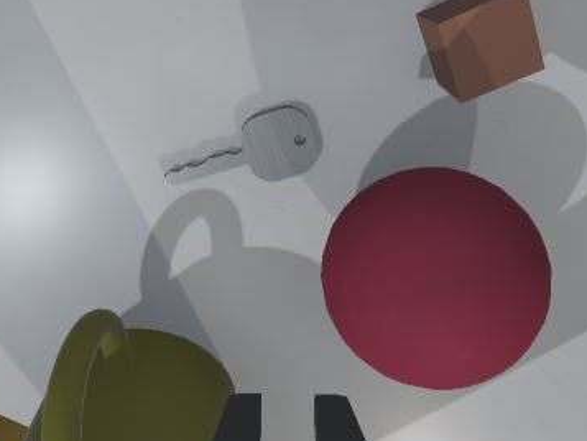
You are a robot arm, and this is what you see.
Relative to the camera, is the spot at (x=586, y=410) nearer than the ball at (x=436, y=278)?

nope

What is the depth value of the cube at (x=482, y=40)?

146 millimeters

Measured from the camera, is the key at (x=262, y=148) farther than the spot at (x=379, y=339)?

yep

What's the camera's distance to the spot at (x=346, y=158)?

185 millimeters

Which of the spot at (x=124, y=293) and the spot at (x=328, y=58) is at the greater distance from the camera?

the spot at (x=124, y=293)

